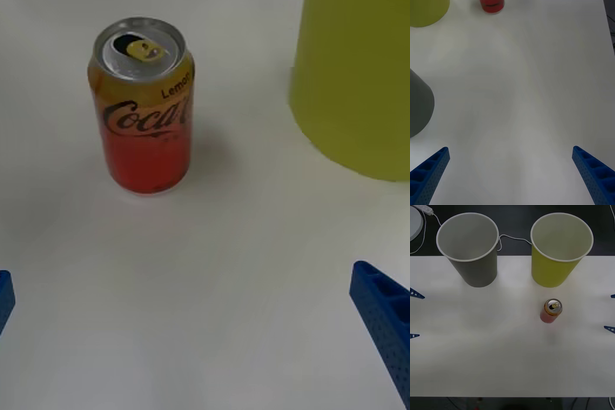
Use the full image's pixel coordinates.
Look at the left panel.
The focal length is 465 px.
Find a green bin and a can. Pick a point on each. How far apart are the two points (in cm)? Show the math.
Green bin: at (389, 0), depth ≈ 25.1 cm
Can: at (144, 108), depth ≈ 26.6 cm
Offset across the image ≈ 14.8 cm
Depth offset = 26.6 - 25.1 = 1.5 cm
Straight-line distance = √(offset across the image² + depth offset²) = √(14.8² + 1.5²) = 14.9 cm
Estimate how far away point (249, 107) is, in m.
0.41
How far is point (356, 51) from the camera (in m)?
0.29
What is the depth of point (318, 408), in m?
0.27
